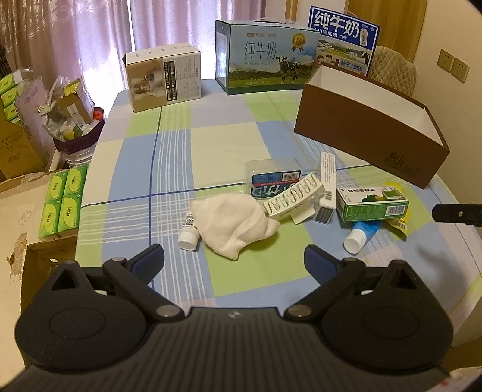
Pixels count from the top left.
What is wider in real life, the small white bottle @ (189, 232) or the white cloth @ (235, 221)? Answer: white cloth
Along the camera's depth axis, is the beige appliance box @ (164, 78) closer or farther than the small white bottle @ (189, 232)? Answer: farther
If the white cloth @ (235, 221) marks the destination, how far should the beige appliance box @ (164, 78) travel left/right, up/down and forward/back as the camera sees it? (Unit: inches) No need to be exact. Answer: right 7; down 12; back 8
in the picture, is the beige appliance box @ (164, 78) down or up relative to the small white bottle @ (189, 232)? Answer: up
